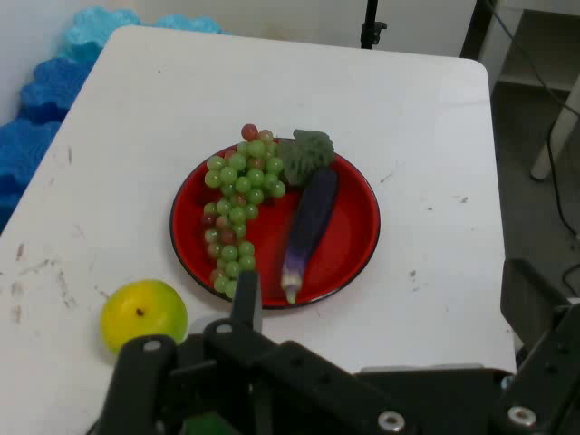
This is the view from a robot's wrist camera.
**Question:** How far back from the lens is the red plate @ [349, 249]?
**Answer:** About 64.0 cm.

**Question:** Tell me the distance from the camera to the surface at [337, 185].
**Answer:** About 66.5 cm.

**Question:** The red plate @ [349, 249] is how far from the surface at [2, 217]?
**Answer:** About 54.4 cm.

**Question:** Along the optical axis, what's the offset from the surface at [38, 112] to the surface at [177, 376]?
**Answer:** About -80.9 cm.

